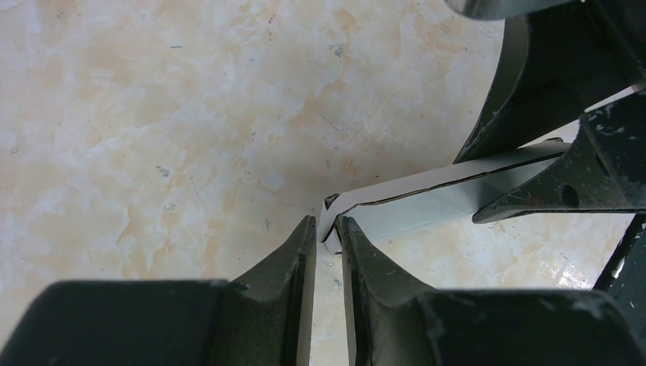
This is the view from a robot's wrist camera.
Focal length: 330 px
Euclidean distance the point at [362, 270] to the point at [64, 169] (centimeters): 23.6
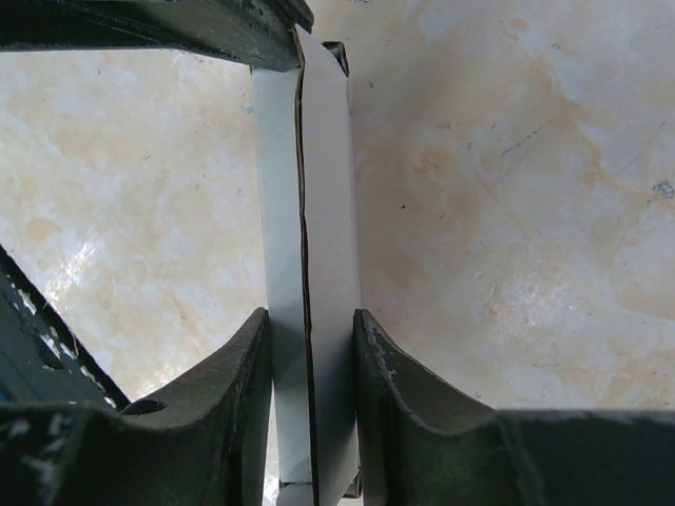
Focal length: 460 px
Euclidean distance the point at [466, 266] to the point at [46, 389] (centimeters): 24.8
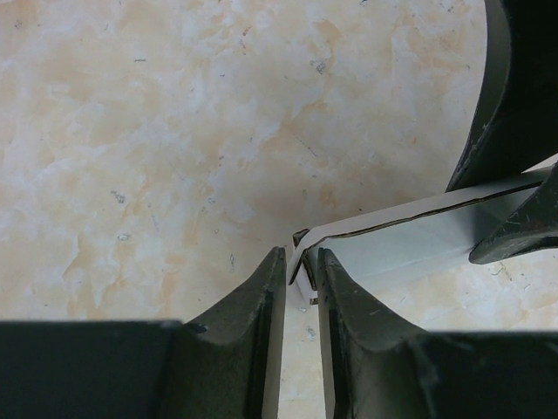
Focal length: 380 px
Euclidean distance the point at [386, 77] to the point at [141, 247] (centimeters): 19.3
